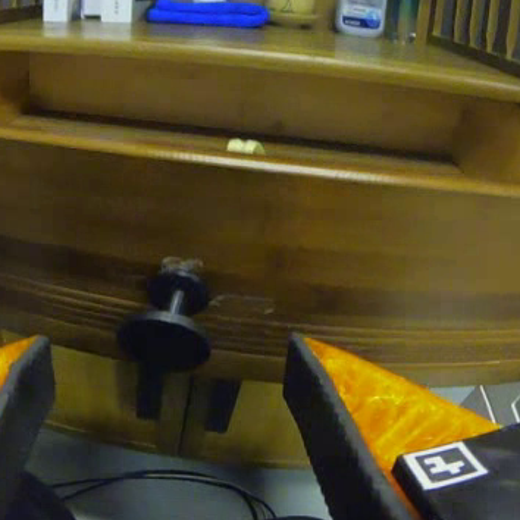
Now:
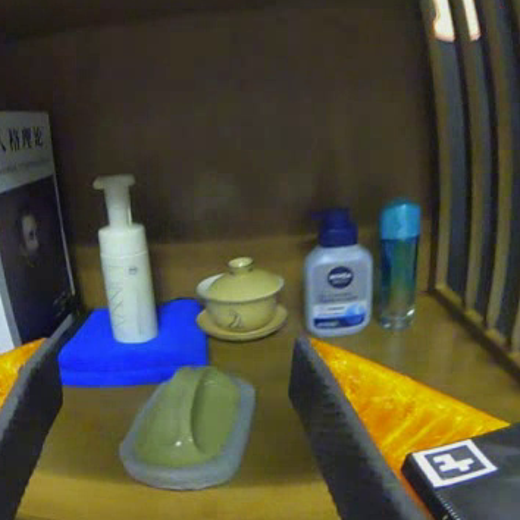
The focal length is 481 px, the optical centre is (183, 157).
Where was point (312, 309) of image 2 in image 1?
[342, 8]
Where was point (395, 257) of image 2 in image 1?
out of view
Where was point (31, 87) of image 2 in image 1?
out of view
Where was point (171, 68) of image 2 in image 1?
out of view
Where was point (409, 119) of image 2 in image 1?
out of view
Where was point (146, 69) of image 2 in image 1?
out of view
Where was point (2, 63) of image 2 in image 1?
out of view
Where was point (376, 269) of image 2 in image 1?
out of view
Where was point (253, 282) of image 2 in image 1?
out of view
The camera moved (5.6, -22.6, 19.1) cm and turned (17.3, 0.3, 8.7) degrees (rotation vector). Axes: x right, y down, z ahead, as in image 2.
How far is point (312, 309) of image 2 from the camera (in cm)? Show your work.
Match in image 1: (342, 8)
Lens distortion: too large to triangulate
Estimated depth ≈ 41.0 cm
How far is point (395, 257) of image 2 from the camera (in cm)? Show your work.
Match in image 1: out of view, so can't triangulate
Estimated depth ≈ 39.2 cm
